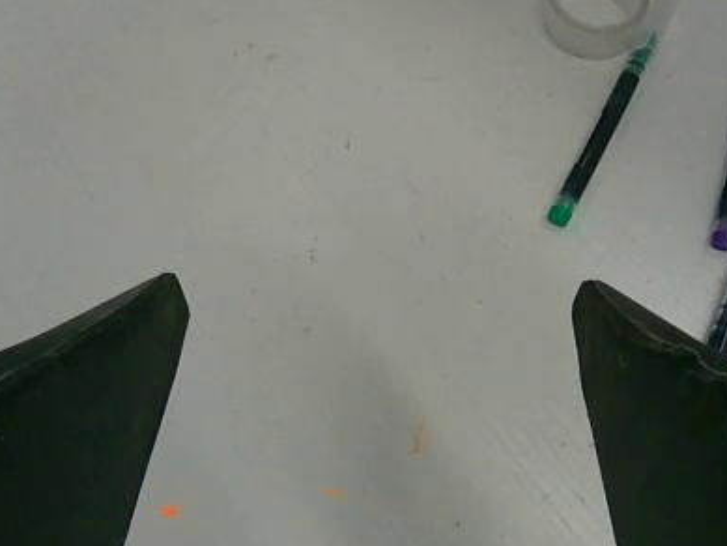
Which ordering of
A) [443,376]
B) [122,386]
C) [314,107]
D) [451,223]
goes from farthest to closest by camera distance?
[314,107] > [451,223] > [443,376] > [122,386]

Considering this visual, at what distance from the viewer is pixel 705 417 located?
8.6 cm

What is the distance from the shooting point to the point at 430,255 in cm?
31.5

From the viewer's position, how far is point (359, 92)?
0.351m

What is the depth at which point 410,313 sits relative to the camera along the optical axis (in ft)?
1.004

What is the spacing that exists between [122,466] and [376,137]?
9.45 inches

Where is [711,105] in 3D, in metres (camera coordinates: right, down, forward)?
(0.163, -0.078, 0.329)

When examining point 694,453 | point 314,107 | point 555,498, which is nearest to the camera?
point 694,453

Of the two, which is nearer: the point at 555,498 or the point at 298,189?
the point at 555,498

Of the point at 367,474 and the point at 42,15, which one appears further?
the point at 42,15

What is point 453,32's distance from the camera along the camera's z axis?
1.180 feet

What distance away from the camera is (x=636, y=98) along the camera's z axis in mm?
335

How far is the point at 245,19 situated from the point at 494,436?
242 mm

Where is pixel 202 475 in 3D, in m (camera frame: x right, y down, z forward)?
(-0.061, 0.077, 0.290)

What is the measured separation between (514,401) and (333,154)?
0.452 feet

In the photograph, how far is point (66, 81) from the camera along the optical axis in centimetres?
37.1

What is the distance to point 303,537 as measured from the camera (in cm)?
27.7

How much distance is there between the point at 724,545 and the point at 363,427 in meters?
0.214

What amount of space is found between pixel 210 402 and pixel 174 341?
158 mm

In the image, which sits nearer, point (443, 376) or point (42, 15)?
point (443, 376)

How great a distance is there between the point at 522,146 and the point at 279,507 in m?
0.185

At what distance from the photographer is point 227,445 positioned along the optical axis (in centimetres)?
29.3

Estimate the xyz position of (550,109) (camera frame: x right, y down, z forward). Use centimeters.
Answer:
(8.8, -7.7, 33.7)
